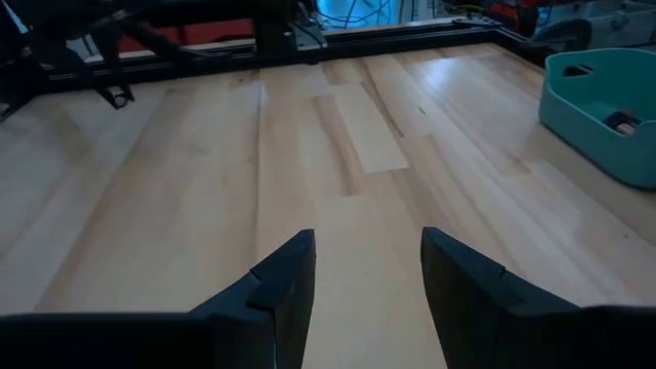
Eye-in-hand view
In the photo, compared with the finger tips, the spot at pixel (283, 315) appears lower.
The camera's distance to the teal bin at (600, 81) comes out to 338 millimetres.
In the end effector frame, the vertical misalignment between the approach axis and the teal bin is 37 millimetres up.
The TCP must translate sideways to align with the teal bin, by 264 millimetres to the right.
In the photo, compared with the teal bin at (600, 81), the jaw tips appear lower.
